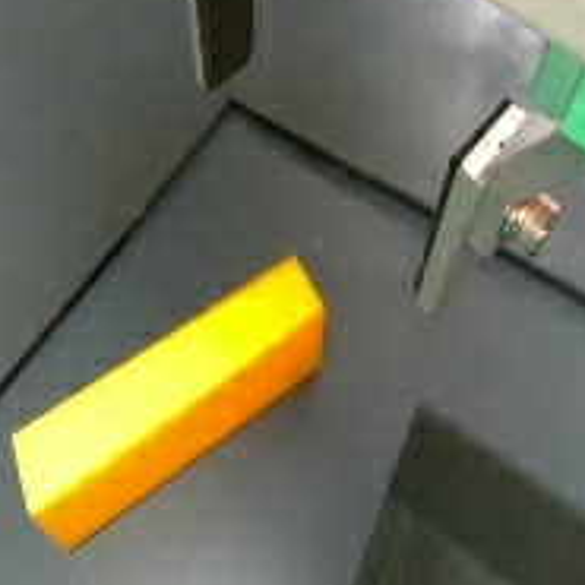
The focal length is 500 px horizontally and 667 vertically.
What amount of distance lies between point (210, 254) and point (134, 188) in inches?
2.48

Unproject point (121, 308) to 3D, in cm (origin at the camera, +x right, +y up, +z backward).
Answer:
(-10.8, -0.7, -31.2)

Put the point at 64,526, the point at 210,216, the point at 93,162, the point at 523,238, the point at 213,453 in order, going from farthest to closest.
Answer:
1. the point at 210,216
2. the point at 93,162
3. the point at 213,453
4. the point at 64,526
5. the point at 523,238

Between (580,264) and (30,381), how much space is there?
339 mm

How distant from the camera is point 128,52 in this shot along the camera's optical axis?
1.086 ft

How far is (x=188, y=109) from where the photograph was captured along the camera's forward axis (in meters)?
0.36

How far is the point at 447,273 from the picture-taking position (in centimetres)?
12.6

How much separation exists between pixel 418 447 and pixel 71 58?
27.0 cm

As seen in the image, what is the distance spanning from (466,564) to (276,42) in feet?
0.94

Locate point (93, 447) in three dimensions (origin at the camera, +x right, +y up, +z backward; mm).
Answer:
(-89, -52, -222)

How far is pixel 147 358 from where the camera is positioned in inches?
9.50

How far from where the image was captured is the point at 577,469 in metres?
0.27

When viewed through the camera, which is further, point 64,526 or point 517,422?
point 517,422

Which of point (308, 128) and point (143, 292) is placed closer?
point (143, 292)

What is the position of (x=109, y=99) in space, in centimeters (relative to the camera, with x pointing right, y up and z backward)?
(-12.2, 9.6, -32.2)

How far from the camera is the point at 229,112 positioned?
1.289 ft

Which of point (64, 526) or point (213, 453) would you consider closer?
point (64, 526)

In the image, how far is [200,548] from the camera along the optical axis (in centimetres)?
25.2

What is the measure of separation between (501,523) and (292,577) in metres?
0.10

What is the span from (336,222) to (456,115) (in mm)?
97

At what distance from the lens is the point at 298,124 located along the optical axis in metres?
0.37

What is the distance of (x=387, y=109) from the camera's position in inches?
13.55

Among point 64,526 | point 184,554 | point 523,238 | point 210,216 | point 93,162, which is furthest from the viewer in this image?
point 210,216
